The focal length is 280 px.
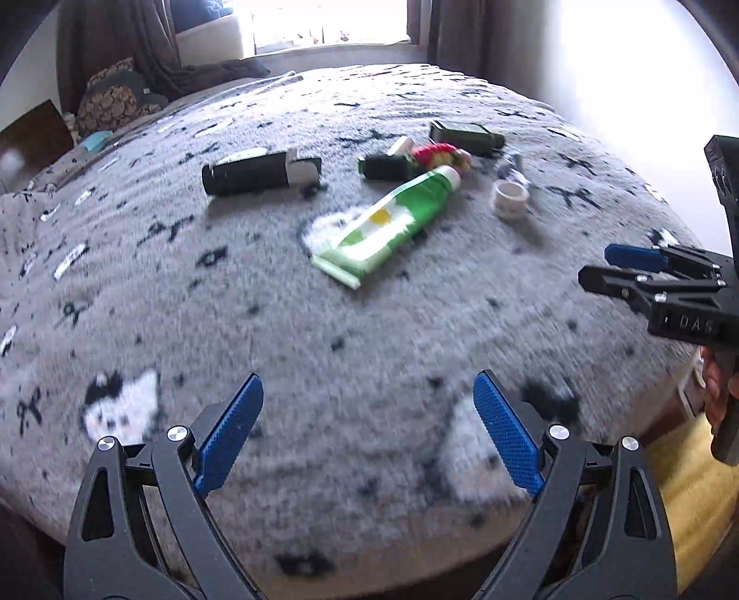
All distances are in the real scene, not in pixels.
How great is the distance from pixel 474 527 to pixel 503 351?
104 mm

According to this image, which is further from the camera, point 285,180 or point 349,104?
point 349,104

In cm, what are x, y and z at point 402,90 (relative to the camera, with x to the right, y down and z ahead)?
(7.6, -48.3, 53.3)

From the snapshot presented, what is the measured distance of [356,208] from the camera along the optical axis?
241 millimetres

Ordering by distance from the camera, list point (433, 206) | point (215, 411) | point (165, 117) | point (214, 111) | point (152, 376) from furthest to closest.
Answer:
1. point (165, 117)
2. point (214, 111)
3. point (433, 206)
4. point (152, 376)
5. point (215, 411)

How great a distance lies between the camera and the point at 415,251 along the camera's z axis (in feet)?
0.683

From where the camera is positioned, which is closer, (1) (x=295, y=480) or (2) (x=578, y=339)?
(1) (x=295, y=480)

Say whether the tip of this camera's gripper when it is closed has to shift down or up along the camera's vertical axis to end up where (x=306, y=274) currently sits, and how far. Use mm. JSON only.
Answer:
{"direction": "up", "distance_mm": 51}

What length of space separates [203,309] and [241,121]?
18.77 inches

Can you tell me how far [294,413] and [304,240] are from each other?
0.133 m

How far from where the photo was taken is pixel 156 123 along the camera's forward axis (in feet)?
2.207

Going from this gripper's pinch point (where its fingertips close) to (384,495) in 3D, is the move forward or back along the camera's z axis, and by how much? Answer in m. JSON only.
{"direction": "back", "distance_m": 0.019}

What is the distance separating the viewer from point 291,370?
15.0 cm

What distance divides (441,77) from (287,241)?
0.902 m

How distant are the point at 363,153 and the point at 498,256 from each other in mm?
211

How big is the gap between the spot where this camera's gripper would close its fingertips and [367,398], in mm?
20

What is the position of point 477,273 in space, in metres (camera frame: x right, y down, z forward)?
(0.076, -0.016, 0.192)

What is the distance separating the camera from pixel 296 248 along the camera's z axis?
0.693ft

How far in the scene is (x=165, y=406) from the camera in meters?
0.131

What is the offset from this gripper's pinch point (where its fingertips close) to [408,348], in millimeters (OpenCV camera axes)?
(22, -6, 27)

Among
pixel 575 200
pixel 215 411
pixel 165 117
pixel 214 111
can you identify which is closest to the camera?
pixel 215 411

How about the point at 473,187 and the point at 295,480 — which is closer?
the point at 295,480

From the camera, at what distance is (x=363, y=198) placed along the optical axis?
9.87 inches

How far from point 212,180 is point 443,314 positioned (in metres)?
0.271

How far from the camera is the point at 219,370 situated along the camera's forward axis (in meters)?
0.148

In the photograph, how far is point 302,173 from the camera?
264mm

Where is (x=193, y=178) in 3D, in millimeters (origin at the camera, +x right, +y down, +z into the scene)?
(-248, -167, 318)
